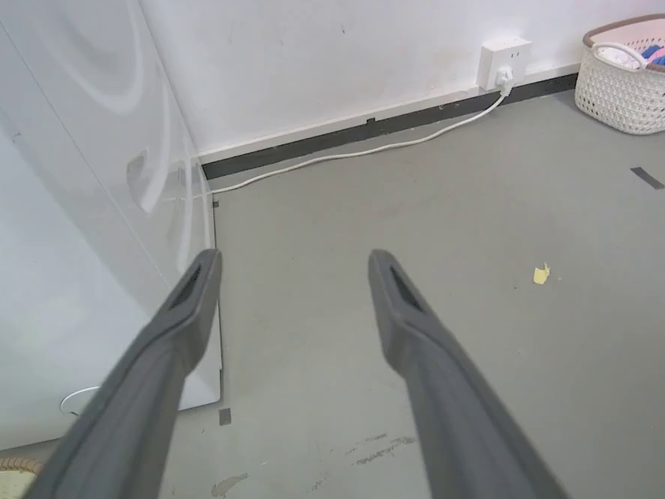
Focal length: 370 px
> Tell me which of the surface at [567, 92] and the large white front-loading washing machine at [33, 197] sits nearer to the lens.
large white front-loading washing machine at [33, 197]
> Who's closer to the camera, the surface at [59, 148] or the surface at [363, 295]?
surface at [59, 148]
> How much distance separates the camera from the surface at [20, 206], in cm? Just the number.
19.8
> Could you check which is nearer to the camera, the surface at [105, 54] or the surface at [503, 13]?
surface at [105, 54]
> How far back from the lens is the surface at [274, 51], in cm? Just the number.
66.8
